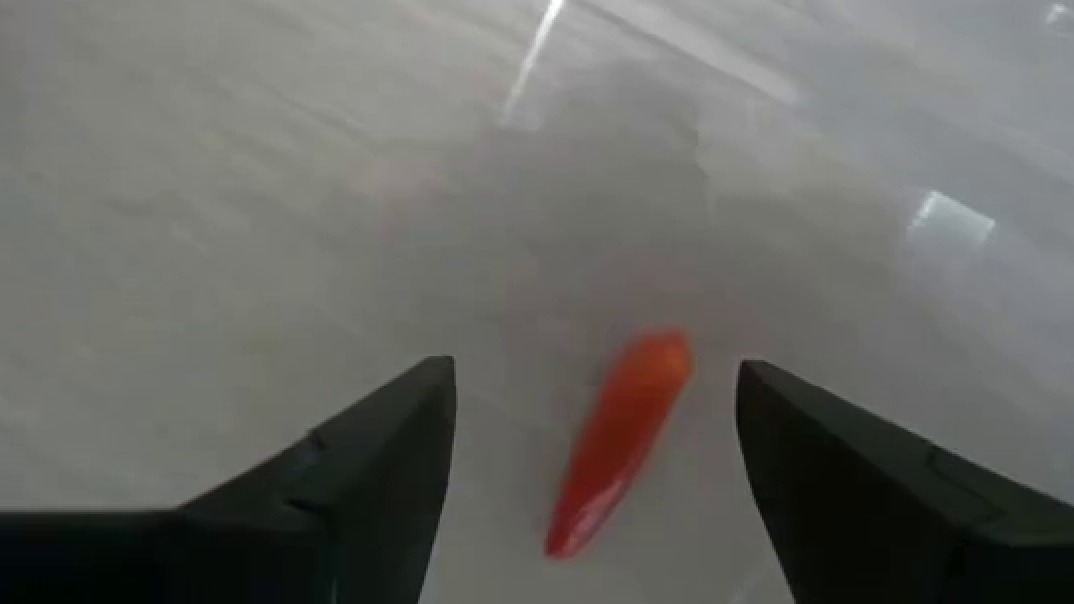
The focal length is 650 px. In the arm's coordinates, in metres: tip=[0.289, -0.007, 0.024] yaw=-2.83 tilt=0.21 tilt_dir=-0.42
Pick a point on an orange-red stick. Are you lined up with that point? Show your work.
Orange-red stick: pixel (617, 437)
Where the gripper would land: (610, 328)
Error right in the picture ≈ 0.003 m
Error up in the picture ≈ -0.021 m
Picture right, in the arm's axes = (cos(yaw), sin(yaw)) = (cos(-2.83), sin(-2.83)) = (-0.952, -0.307)
Picture up, in the arm's axes = (-sin(yaw), cos(yaw)) = (0.307, -0.952)
Move = error right × picture right + error up × picture up = 0.003 × (-0.952, -0.307) + (-0.021) × (0.307, -0.952) = (-0.009, 0.019) m
New position = tip + move = (0.289, -0.007) + (-0.009, 0.019) = (0.280, 0.012) m
Length of the move = √((-0.009)² + 0.019²) = 0.021 m
Lined up (within 0.02 m)? 0.021 ≥ 0.02, so no
